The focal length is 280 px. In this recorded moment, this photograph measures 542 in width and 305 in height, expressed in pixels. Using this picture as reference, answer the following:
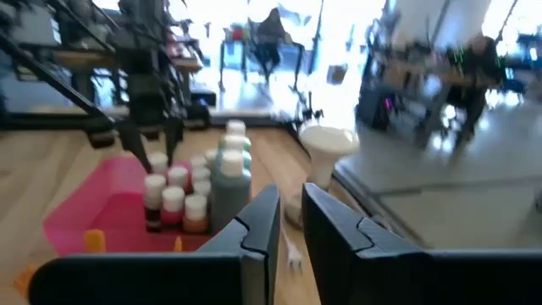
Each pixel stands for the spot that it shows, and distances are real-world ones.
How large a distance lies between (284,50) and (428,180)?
2.88m

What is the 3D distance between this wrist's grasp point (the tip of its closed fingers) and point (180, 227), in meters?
0.29

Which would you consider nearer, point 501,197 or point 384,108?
point 501,197

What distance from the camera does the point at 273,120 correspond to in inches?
34.95

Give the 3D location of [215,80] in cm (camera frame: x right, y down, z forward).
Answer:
(-83.5, -110.0, 427.8)

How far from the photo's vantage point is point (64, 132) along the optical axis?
67.8 cm

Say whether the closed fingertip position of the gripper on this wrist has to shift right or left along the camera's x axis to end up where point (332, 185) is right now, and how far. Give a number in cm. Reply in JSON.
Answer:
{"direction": "right", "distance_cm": 12.8}

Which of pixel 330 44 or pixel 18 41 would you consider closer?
pixel 18 41

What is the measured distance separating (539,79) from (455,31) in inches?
44.50

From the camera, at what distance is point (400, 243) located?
6.1cm

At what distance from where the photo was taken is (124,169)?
1.585ft

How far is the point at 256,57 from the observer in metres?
4.33

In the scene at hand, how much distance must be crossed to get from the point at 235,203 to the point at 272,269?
262mm

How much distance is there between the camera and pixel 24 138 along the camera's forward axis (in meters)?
0.63

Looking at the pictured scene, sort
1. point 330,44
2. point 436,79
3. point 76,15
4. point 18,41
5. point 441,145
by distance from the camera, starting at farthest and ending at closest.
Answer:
point 330,44
point 441,145
point 436,79
point 76,15
point 18,41

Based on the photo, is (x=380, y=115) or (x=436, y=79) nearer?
(x=436, y=79)

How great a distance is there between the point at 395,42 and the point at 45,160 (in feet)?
14.29

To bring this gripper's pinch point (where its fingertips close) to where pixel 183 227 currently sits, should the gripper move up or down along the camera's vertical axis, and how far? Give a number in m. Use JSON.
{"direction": "down", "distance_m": 0.079}

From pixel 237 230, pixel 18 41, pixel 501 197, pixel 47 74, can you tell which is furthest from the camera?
pixel 501 197

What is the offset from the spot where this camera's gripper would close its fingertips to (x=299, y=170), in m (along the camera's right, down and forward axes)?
(0.060, 0.028, 0.541)

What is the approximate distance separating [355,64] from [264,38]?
146.3cm

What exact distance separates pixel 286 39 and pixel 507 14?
275.9cm

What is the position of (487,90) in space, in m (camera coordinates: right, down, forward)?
(2.396, -0.666, 2.993)

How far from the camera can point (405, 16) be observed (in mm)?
3796

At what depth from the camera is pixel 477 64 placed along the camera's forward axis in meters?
3.00

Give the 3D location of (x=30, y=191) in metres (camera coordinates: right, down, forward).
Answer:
(-0.412, 0.069, 0.469)

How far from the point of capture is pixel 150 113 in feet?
1.43
